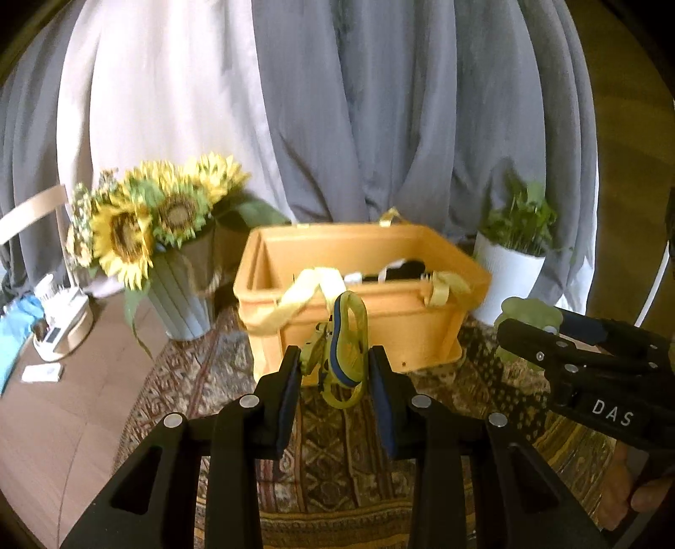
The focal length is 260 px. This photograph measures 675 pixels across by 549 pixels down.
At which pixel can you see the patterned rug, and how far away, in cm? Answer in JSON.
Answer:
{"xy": [485, 380], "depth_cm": 31.5}

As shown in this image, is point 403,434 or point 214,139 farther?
point 214,139

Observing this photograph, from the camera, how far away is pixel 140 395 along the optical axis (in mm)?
258

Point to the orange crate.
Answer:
[363,295]

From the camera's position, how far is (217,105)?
30.9 cm

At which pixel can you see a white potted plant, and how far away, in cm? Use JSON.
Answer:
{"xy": [513, 270], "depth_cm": 34.8}

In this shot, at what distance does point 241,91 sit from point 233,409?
18.93 inches

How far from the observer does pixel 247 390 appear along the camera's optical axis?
0.968 ft

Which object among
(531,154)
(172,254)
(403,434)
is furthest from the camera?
(531,154)

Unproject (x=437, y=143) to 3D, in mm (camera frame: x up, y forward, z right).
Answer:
(235, 356, 168)

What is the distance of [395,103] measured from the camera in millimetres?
361

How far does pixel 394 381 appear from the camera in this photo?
8.7 centimetres

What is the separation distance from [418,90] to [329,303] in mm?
400

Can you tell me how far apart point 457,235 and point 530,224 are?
244mm

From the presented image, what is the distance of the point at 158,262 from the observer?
265mm

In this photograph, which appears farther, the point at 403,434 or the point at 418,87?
the point at 418,87

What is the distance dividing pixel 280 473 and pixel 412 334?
22.1 centimetres

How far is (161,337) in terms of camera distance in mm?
361

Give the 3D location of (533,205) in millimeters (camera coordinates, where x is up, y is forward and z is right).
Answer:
(126, 304, 312)

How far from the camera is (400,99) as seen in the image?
35.9 centimetres

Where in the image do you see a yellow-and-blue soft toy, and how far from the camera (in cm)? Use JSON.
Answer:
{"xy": [343, 354], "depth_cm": 10.9}
